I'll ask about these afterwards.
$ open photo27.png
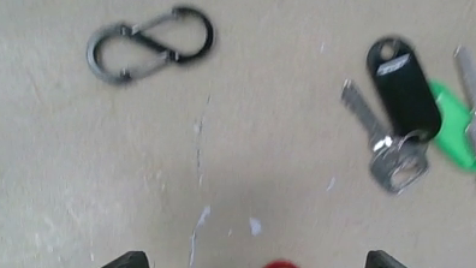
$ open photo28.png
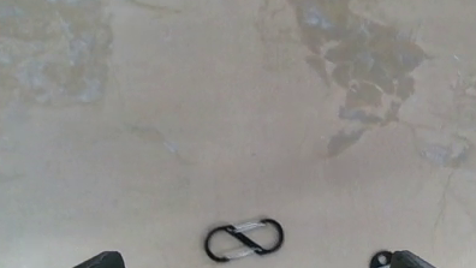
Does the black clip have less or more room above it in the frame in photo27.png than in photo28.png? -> Less
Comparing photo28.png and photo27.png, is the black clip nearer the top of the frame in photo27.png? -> Yes
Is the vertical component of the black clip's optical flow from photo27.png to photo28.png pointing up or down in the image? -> Down
